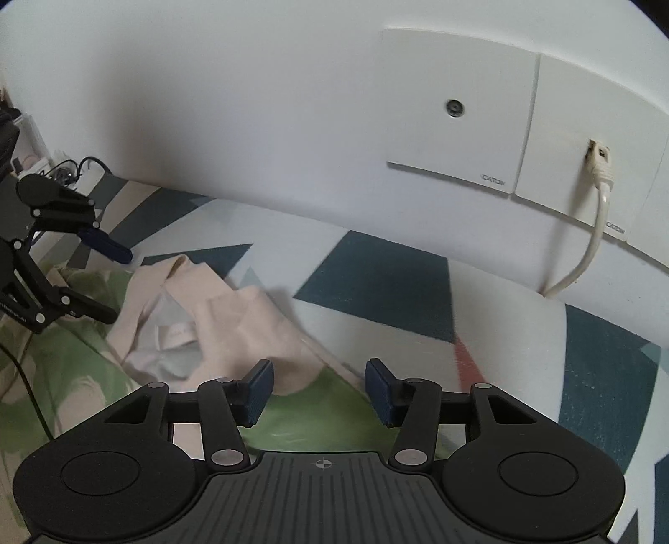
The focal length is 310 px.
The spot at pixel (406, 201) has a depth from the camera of 19.2 cm.
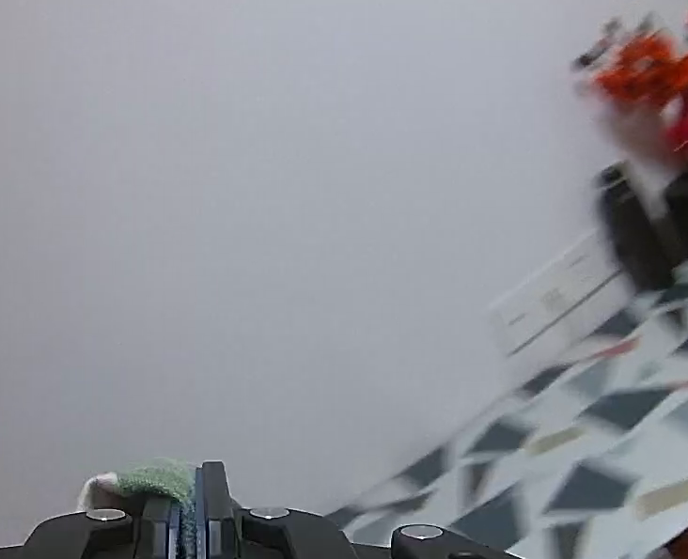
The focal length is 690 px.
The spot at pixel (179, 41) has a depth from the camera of 117.9 cm.
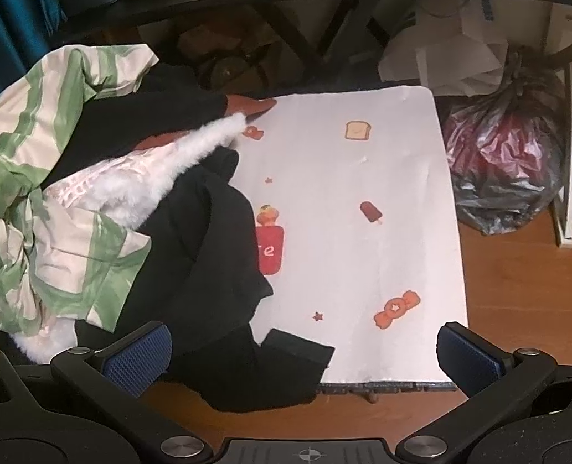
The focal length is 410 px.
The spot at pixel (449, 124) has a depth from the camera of 94.8 cm.
